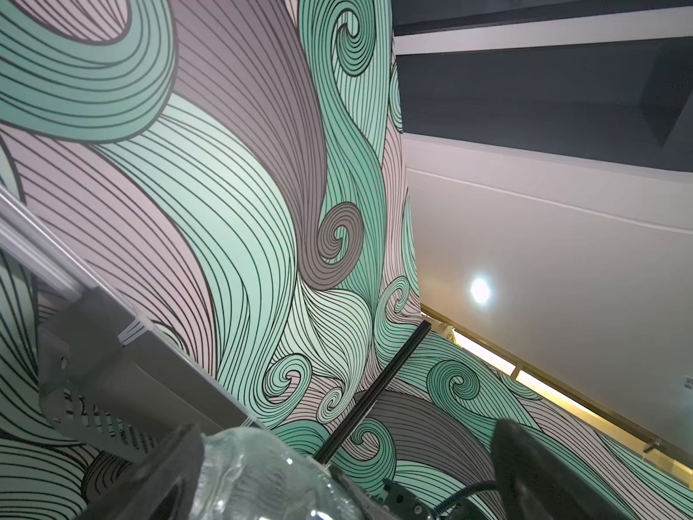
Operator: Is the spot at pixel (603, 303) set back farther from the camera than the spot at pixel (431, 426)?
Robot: Yes.
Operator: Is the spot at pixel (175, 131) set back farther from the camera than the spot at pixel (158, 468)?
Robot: Yes.
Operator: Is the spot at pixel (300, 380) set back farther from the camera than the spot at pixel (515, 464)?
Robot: Yes.
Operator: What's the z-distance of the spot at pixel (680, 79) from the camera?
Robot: 1.496 metres.
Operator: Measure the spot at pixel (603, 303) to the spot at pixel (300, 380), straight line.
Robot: 1.749 metres.
